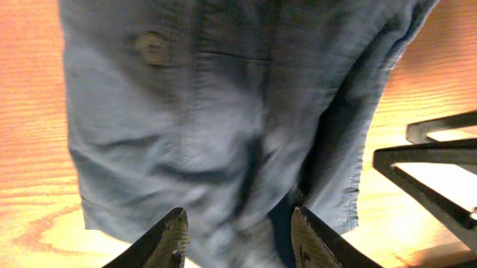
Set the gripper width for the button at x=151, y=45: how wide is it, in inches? 0.9
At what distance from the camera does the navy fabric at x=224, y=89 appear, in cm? 21.3
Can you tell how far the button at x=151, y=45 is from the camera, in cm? 19.1
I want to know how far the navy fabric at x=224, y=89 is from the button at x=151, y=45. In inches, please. 2.7
